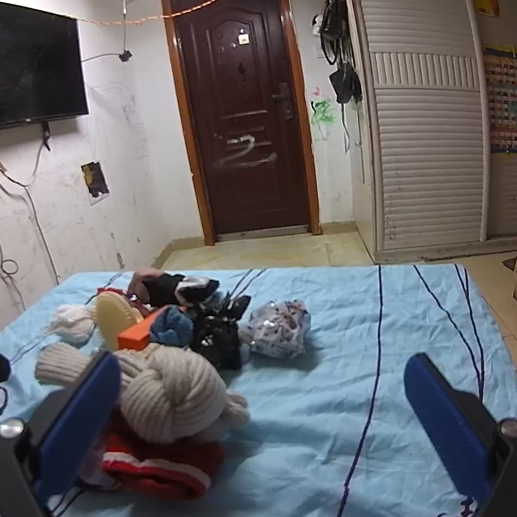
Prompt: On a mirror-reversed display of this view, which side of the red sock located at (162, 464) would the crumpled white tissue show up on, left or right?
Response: Right

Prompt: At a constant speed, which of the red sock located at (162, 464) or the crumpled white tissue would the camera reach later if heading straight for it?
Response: The crumpled white tissue

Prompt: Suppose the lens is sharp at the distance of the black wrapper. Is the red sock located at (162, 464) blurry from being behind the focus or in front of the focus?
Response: In front of the focus

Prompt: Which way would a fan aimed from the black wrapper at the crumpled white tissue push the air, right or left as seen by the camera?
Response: Left

